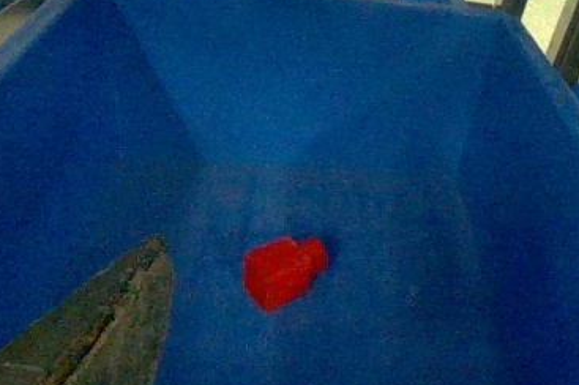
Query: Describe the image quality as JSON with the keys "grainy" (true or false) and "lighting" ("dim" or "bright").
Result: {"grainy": true, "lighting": "dim"}
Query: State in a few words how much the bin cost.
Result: Can't tell from the photo.
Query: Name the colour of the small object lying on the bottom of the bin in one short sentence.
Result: The small object is bright red.
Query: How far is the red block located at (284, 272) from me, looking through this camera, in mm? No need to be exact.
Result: about 437 mm
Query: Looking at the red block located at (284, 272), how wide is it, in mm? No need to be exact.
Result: about 65 mm
